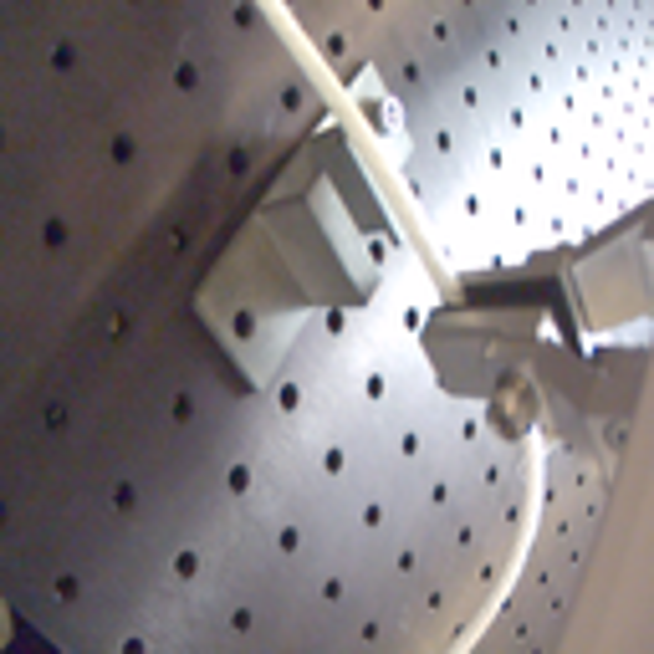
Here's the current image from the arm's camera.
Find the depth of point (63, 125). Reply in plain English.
The scene depth at point (63, 125) is 12.1 cm.
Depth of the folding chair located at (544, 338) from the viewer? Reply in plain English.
This photo doesn't show any folding chair.
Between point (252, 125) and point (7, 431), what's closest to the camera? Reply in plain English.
Between point (252, 125) and point (7, 431), the one that comes first in depth is point (7, 431).
